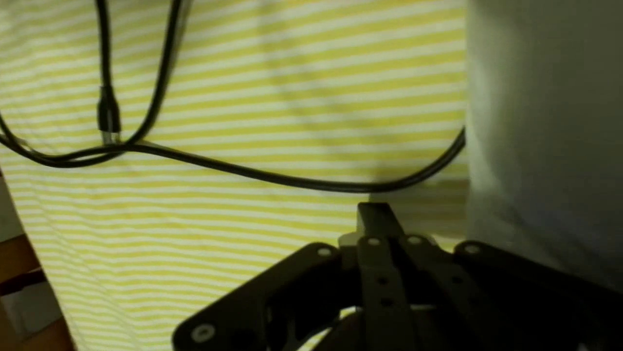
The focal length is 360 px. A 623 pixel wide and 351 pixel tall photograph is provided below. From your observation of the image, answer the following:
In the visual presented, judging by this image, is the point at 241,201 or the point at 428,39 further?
the point at 241,201

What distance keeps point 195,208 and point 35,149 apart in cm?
16.0

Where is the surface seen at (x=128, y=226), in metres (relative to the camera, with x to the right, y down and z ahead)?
(-0.135, 0.036, 0.260)

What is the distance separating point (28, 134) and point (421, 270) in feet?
1.030

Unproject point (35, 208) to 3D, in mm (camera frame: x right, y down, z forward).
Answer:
(-239, 27, 307)

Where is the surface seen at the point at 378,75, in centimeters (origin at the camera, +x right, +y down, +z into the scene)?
(2.7, -4.2, 14.9)

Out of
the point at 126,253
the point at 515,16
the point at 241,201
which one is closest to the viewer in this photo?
the point at 515,16

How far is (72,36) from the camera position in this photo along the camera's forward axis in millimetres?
222

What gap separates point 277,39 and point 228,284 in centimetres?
15.7

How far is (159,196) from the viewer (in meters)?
0.236

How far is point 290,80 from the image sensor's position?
16.8 centimetres

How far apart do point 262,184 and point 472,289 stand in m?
0.127

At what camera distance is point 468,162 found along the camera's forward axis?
0.479 ft

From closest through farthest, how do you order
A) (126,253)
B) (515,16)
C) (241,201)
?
1. (515,16)
2. (241,201)
3. (126,253)

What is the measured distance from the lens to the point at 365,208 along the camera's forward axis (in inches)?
6.22

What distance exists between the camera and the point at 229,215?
8.48 inches

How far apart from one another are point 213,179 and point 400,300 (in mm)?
150

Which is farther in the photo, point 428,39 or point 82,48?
point 82,48

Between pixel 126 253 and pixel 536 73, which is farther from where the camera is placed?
pixel 126 253

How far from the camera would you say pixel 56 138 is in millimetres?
265

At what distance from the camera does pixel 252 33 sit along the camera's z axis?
6.62 inches

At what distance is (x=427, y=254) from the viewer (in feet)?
0.380

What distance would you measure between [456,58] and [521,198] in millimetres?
60
